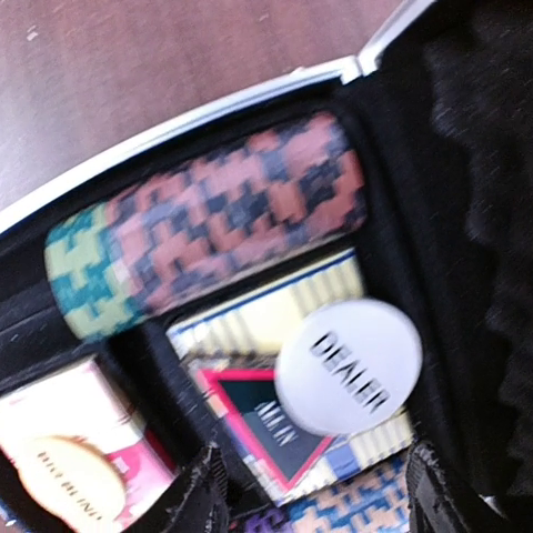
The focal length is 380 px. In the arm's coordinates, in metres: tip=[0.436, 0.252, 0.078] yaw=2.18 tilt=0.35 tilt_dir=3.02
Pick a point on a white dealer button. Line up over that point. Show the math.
White dealer button: pixel (347, 372)
Going straight down, the gripper lands at: (300, 421)
Error right in the picture ≈ 0.016 m
Error up in the picture ≈ 0.017 m
Picture right, in the arm's axes = (cos(yaw), sin(yaw)) = (cos(2.18), sin(2.18)) = (-0.572, 0.820)
Picture up, in the arm's axes = (-sin(yaw), cos(yaw)) = (-0.820, -0.572)
Move = error right * picture right + error up * picture up = 0.016 * (-0.572, 0.820) + 0.017 * (-0.820, -0.572) = (-0.023, 0.003) m
New position = tip + move = (0.436, 0.252) + (-0.023, 0.003) = (0.413, 0.255) m
Distance to move = sqrt((-0.023)^2 + 0.003^2) = 0.023 m
Lined up to begin with (within 0.02 m)? 0.023 >= 0.02, so no
